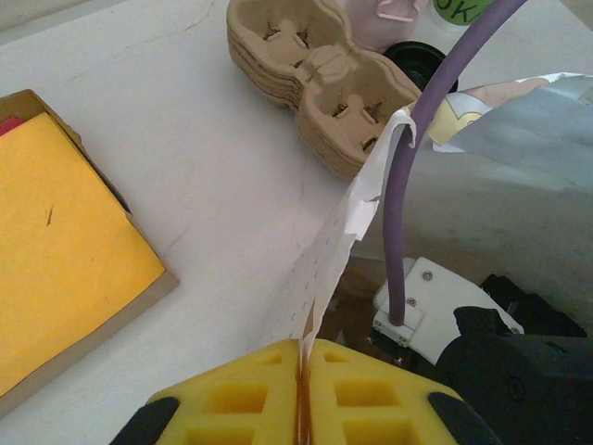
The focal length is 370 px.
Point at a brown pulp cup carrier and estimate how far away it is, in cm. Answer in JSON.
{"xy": [293, 46], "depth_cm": 37.6}
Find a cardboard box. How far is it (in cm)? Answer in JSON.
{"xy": [25, 106], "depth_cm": 31.8}
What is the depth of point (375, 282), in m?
0.294
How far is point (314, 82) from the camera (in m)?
0.331
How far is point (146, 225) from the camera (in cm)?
34.4
